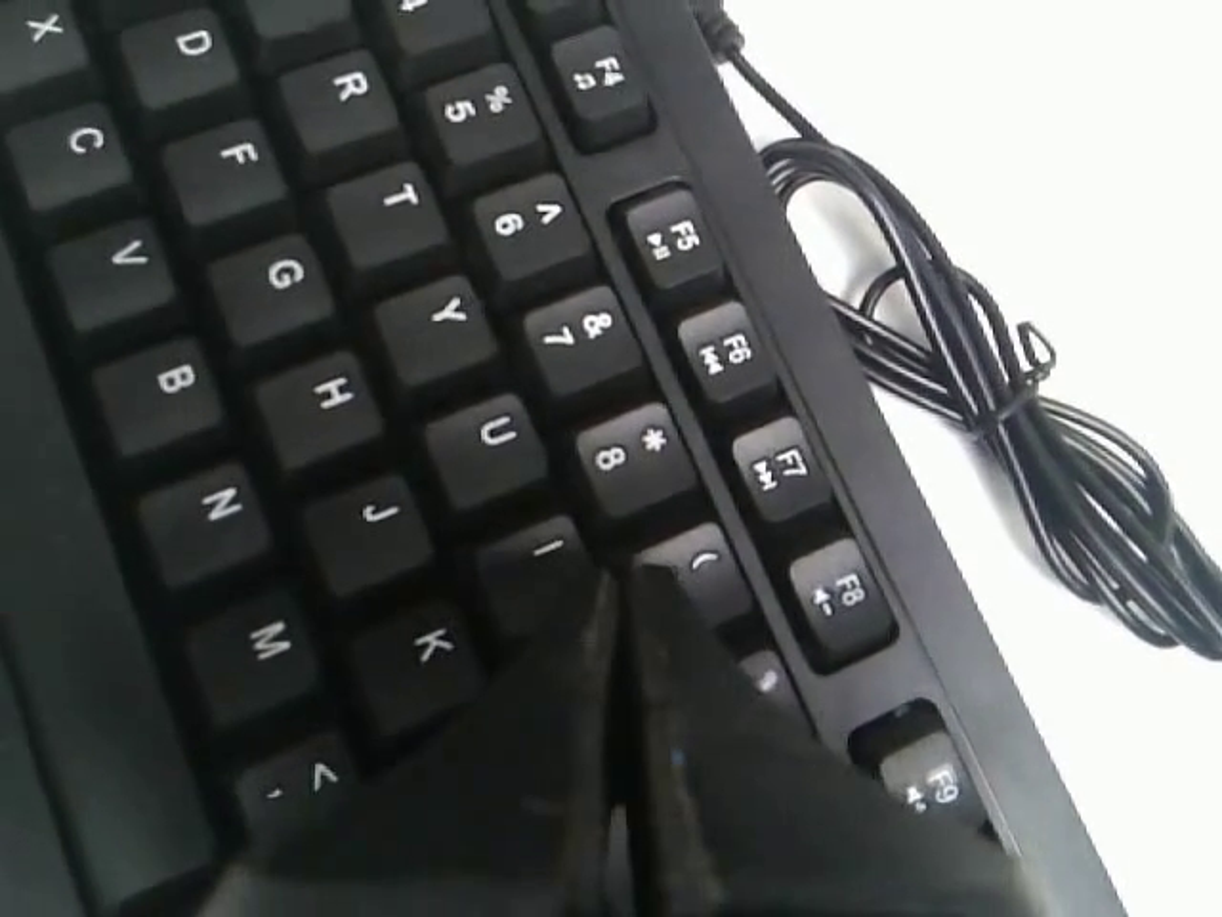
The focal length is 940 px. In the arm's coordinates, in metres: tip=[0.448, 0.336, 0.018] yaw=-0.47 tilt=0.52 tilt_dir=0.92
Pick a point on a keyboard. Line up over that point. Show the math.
Keyboard: at (287, 363)
Spot straight below the gripper: (611, 676)
Offset right in the image ≈ -0.046 m
Offset up in the image ≈ 0.043 m
Image right, in the arm's axes = (cos(yaw), sin(yaw)) = (cos(-0.47), sin(-0.47)) = (0.892, -0.453)
Image up, in the arm's axes = (-sin(yaw), cos(yaw)) = (0.453, 0.892)
Move = offset right × image right + offset up × image up = -0.046 × (0.892, -0.453) + 0.043 × (0.453, 0.892) = (-0.022, 0.059) m
New position = tip + move = (0.448, 0.336) + (-0.022, 0.059) = (0.426, 0.395) m
Length of the move = √((-0.022)² + 0.059²) = 0.063 m
Lined up already (within 0.02 m)? 0.063 ≥ 0.02, so no
